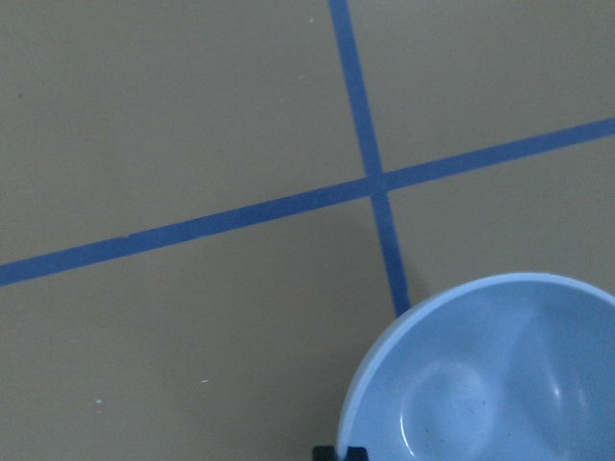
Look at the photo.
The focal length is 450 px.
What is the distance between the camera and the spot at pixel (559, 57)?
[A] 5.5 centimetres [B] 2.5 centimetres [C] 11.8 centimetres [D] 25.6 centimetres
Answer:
[D] 25.6 centimetres
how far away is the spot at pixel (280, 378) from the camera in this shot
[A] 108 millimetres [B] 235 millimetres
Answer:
[B] 235 millimetres
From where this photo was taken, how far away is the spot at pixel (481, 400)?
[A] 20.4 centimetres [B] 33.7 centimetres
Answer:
[A] 20.4 centimetres
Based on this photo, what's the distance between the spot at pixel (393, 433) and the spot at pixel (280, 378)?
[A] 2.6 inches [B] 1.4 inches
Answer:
[A] 2.6 inches
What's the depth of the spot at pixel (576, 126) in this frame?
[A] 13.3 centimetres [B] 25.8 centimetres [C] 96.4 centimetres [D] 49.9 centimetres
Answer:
[B] 25.8 centimetres
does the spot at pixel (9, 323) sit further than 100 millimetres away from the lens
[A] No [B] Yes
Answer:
[B] Yes
